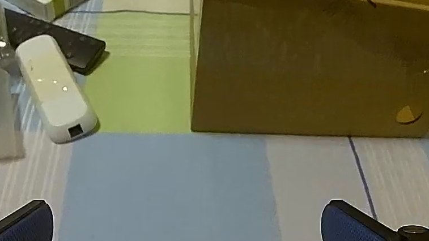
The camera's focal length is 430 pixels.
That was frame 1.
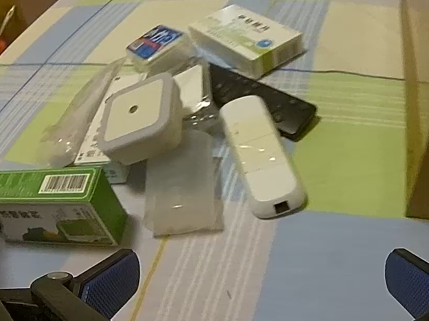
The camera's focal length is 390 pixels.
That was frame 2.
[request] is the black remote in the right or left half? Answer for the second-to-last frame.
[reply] left
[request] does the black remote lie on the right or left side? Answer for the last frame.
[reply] right
